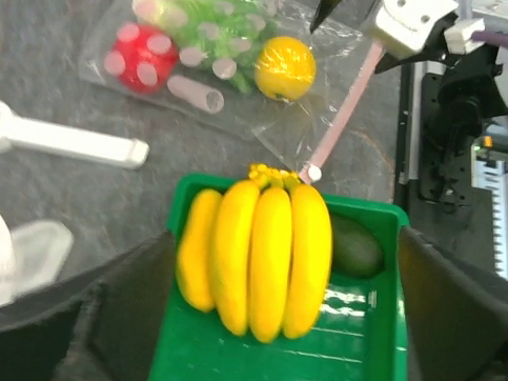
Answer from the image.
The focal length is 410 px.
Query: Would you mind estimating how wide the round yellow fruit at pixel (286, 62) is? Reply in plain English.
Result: 7.5 centimetres
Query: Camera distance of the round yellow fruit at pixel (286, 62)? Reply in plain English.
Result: I'd say 49.2 centimetres.
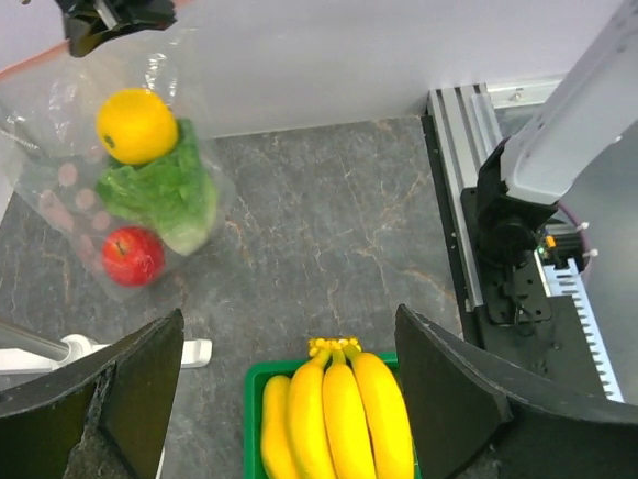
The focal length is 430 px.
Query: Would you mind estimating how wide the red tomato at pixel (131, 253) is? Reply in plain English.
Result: 7.2 centimetres
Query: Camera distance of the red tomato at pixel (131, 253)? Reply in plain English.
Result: I'd say 52.8 centimetres.
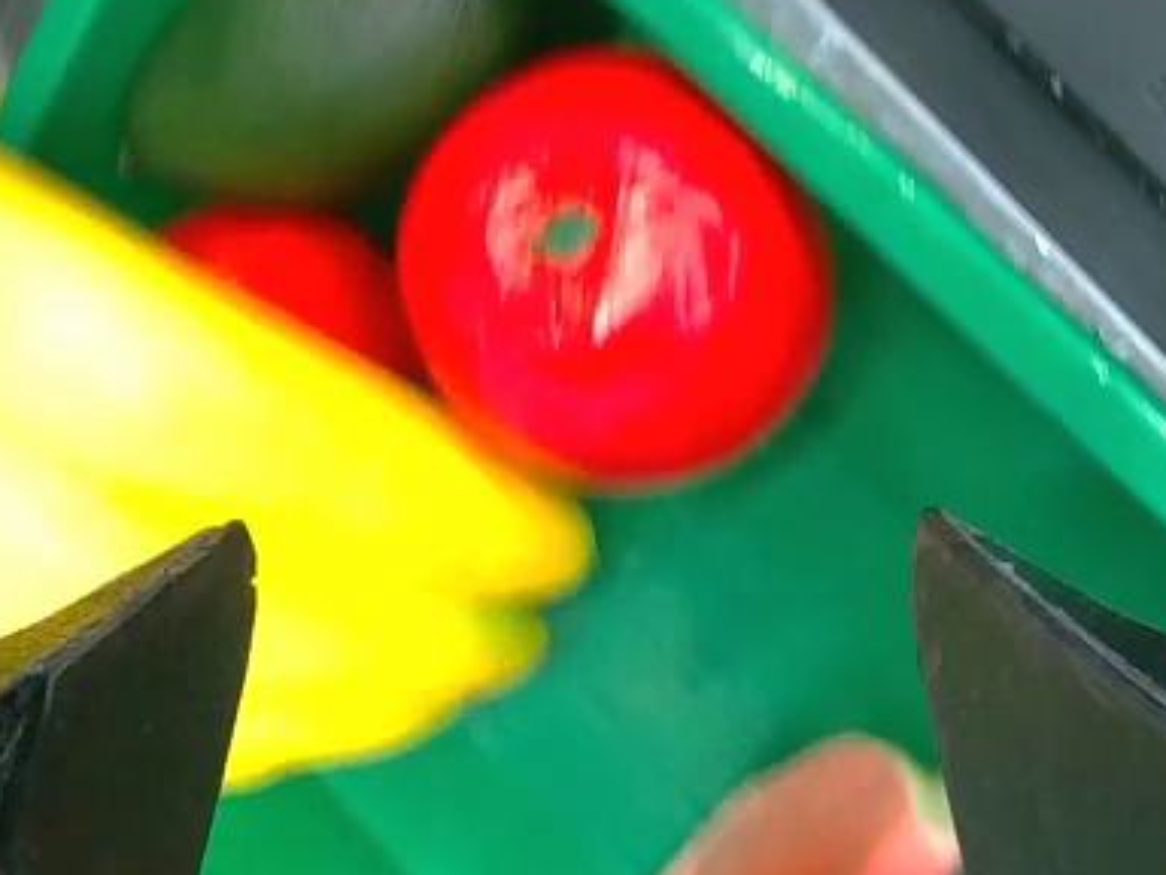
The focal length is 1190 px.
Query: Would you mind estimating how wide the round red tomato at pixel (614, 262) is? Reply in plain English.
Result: 7.4 centimetres
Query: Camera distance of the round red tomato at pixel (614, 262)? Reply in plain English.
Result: I'd say 18.5 centimetres.
